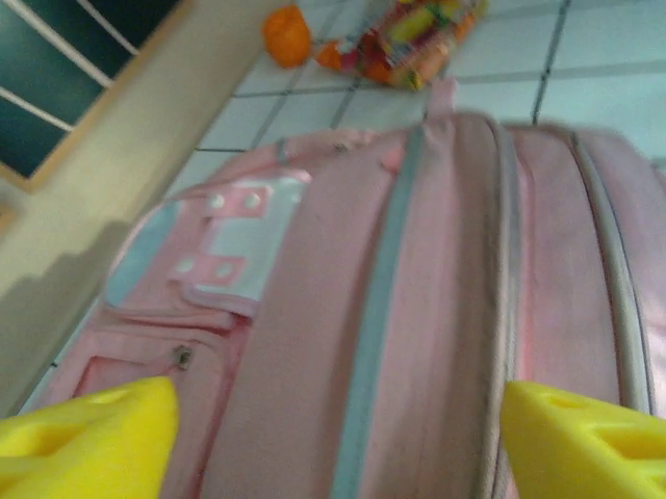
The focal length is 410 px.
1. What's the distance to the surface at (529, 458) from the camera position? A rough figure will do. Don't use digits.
eight centimetres
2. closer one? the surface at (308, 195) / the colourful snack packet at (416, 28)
the surface at (308, 195)
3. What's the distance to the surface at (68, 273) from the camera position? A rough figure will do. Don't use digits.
forty-six centimetres
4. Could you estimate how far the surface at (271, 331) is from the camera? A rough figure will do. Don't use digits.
twenty-two centimetres
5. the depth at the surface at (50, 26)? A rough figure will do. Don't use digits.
forty-two centimetres
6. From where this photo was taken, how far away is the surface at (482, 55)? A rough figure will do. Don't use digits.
forty-one centimetres
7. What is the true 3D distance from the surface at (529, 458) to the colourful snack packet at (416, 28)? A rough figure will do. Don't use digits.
forty-five centimetres
